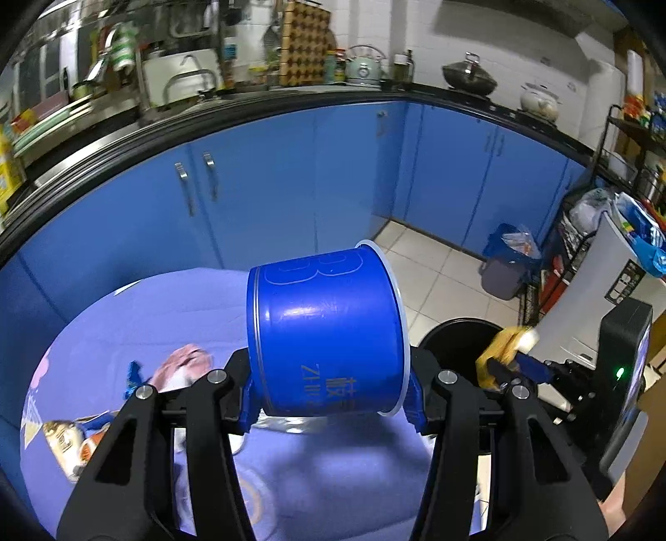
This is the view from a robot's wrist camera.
- Which of the point at <503, 274> or the point at <324, 98> is the shorter distance from the camera?
- The point at <324, 98>
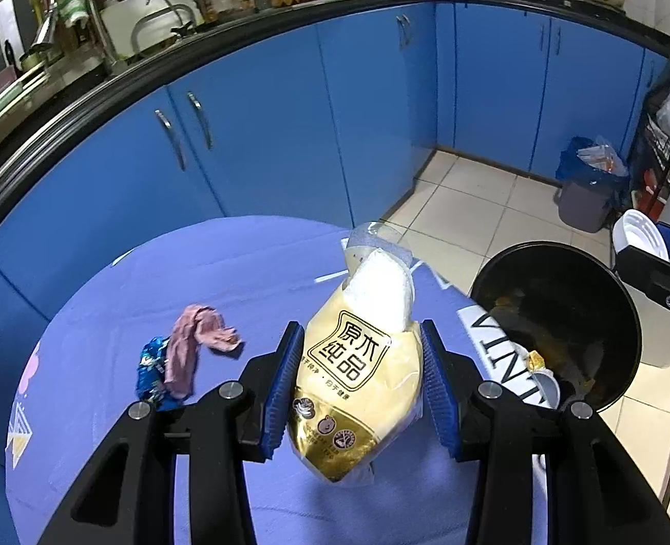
- Which of the point at <504, 60> or the point at <420, 166> is the shorter distance from the camera?
- The point at <504, 60>
